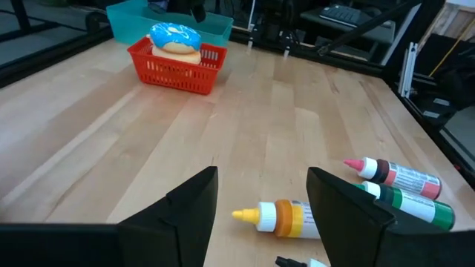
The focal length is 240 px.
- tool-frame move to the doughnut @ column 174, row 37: 11.5 cm left, 7.2 cm up, 31.0 cm forward
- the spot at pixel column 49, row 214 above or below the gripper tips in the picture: below
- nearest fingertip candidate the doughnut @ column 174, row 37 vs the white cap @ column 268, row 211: white cap
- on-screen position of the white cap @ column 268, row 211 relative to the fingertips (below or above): below
